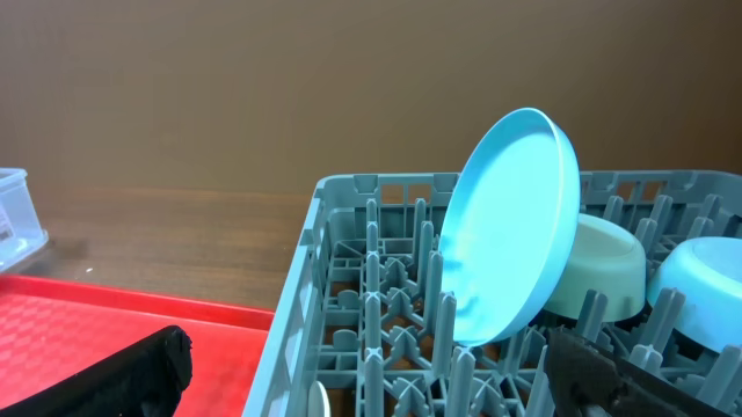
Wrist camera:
side shift to align with the plate seen at (516, 226) (mm): 117 to the right
the plate seen at (516, 226) depth along approach from fingertips (mm): 194
